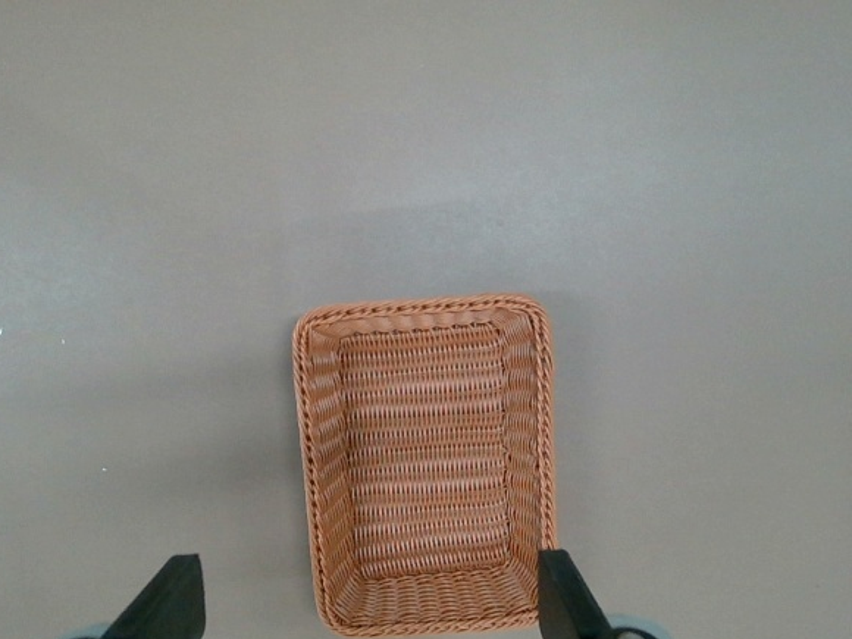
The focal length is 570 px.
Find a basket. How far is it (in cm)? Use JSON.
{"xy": [426, 395], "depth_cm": 59.8}
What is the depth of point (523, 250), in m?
0.582
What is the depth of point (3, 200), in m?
0.580
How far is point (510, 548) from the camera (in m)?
0.615
